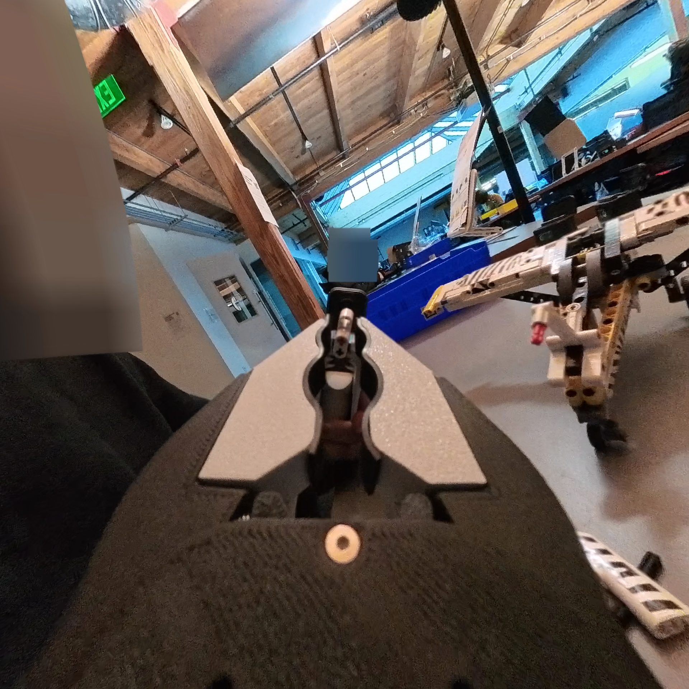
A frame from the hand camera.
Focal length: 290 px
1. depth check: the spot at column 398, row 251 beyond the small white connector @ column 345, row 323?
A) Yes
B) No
A
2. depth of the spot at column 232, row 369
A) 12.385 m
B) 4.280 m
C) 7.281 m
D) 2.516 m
B
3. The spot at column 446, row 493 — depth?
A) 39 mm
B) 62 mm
B
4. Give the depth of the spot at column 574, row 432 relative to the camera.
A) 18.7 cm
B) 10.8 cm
A
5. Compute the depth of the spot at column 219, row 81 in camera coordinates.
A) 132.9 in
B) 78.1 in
B
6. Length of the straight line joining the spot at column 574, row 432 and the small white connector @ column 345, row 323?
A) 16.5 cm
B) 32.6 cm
A
